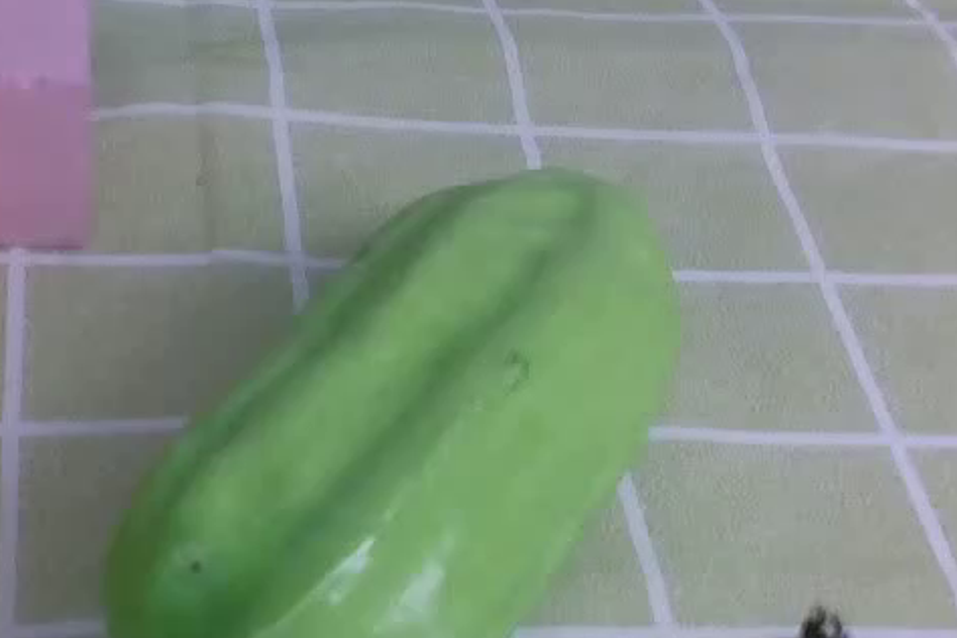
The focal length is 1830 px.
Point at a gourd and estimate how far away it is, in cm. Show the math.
Pixel: (394, 483)
Opposite edges: (270, 354), (542, 595)
Span in the image = sqrt((542 - 270)^2 + (595 - 354)^2) = 363 px
Real span ≈ 4.8 cm
Distance from the camera = focal length * real span / span in the image = 1830 * 4.8 / 363 = 24.2 cm
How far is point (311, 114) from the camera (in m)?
0.354
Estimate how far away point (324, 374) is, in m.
0.237
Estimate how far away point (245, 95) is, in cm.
35.5
